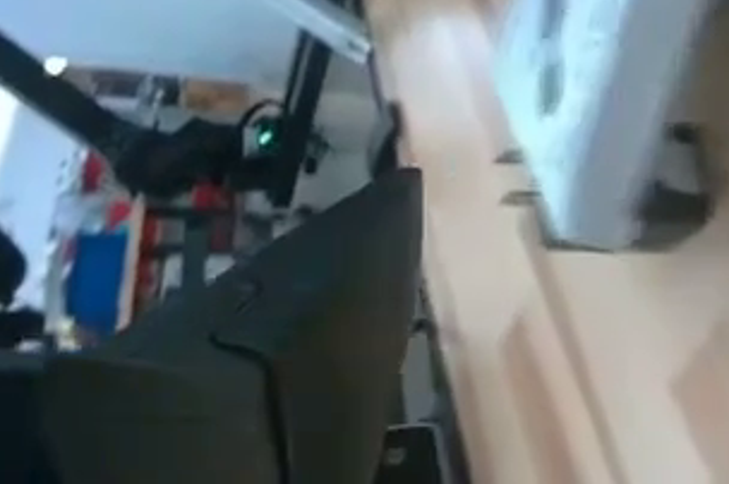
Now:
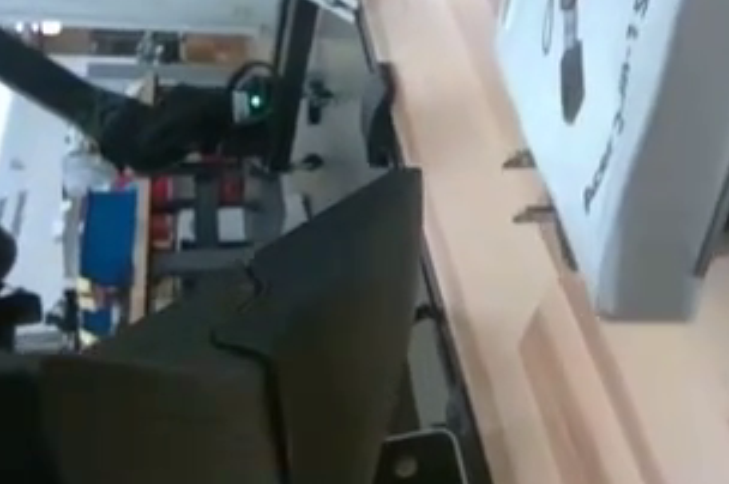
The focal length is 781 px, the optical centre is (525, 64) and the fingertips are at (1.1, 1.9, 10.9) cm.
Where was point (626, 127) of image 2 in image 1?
[584, 110]
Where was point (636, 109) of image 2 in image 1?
[591, 97]
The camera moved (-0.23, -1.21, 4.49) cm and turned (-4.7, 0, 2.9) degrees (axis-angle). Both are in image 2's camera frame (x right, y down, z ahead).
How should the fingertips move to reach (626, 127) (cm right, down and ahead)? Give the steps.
Match in image 1: (584, 110)
Lens distortion: small
Without the rotation = (584, 110) rotated by (4.7, 0, -2.9) degrees = (585, 43)
Parallax in y = 43 − 127 = -84 px
Pixels from centre = 43 − 64 = -21 px
Depth = (focal length × move down − pixels from centre × move ahead) / parallax = (781 × (-1.21) − (-21) × 4.49) / (-84) = (-945.01 − (-94.29)) / (-84) = -850.72 / (-84) = 10.1 cm
Right of the camera = (x − centre x) × depth / focal length = (626 − 525) × 10.1 / 781 = 1.3 cm
Down from the camera = (y − centre y) × depth / focal length = (127 − 64) × 10.1 / 781 = 0.8 cm
Offset = (right, down, depth) − fingertips = (1.3, 0.8, 10.1) − (1.1, 1.9, 10.9) = (0.2, -1.1, -0.8) cm
Between the fingers? maybe
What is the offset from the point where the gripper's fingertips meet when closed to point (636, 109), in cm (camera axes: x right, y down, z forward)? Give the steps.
Match in image 1: (591, 97)
Lens distortion: small
Without the rotation = (591, 97) rotated by (4.7, 0, -2.9) degrees = (591, 30)
Parallax in y = 30 − 109 = -79 px
Pixels from centre = 30 − 64 = -34 px
Depth = (focal length × move down − pixels from centre × move ahead) / parallax = (781 × (-1.21) − (-34) × 4.49) / (-79) = (-945.01 − (-152.66)) / (-79) = -792.35 / (-79) = 10.0 cm
Right of the camera = (x − centre x) × depth / focal length = (636 − 525) × 10.0 / 781 = 1.4 cm
Down from the camera = (y − centre y) × depth / focal length = (109 − 64) × 10.0 / 781 = 0.6 cm
Offset = (right, down, depth) − fingertips = (1.4, 0.6, 10.0) − (1.1, 1.9, 10.9) = (0.3, -1.3, -0.9) cm
Between the fingers? maybe
